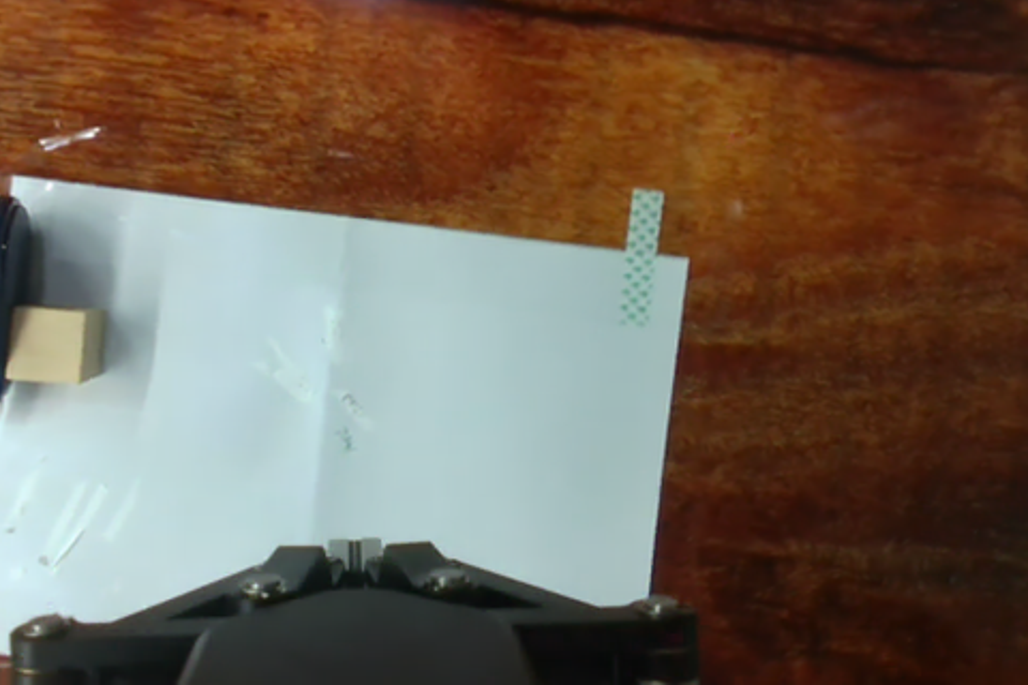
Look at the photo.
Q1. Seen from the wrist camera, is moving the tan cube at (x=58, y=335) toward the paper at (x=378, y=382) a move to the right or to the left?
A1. right

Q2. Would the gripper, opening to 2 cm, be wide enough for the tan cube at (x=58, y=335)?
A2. No

